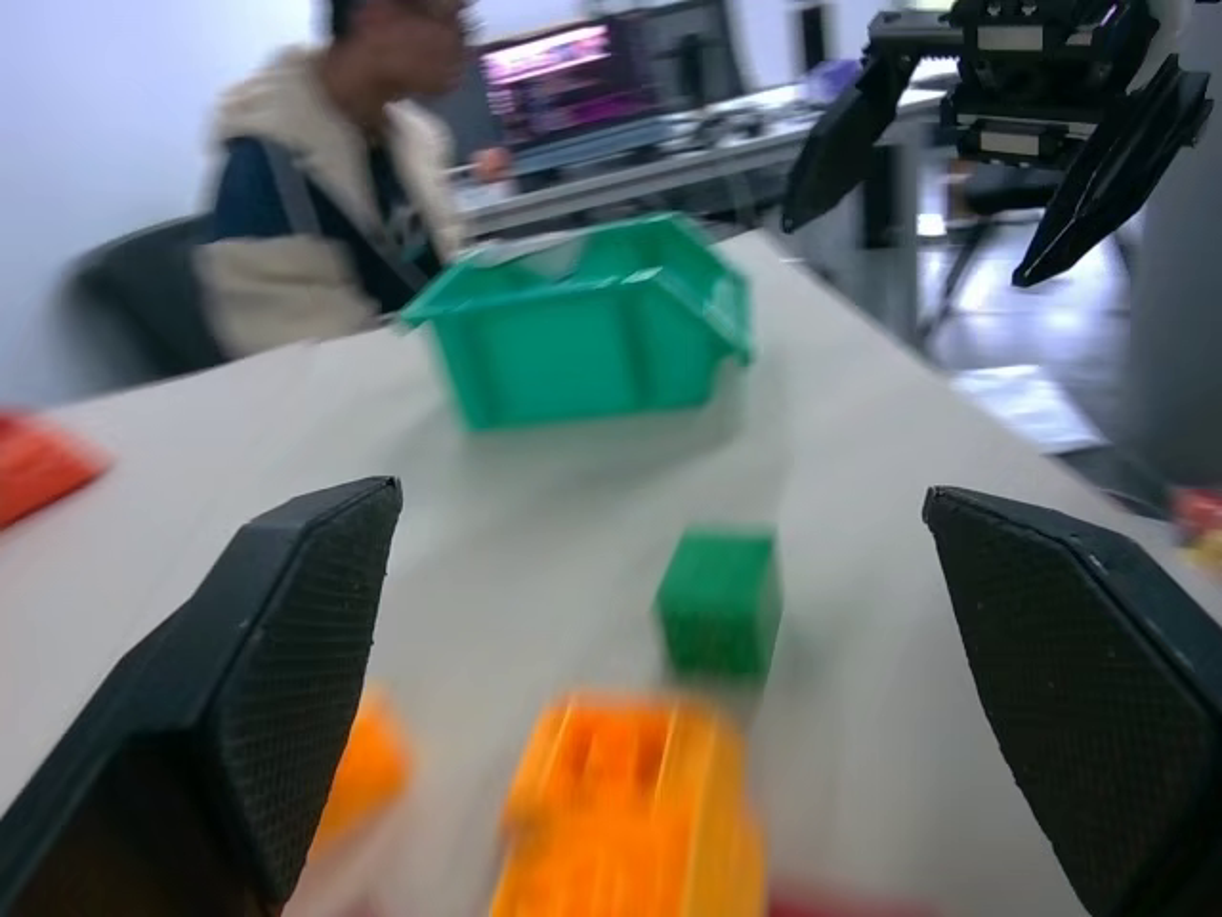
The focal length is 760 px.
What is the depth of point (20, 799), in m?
0.05
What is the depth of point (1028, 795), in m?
0.08
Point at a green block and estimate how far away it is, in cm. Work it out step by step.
Position in the image: (718, 597)
Edges: (715, 675), (723, 532)
Size in the image = sqrt((723 - 715)**2 + (675 - 532)**2) = 143 px
Real size ~ 4.6 cm
Depth = focal length * real size / size in the image = 760 * 4.6 / 143 = 24.4 cm
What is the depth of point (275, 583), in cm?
6.7
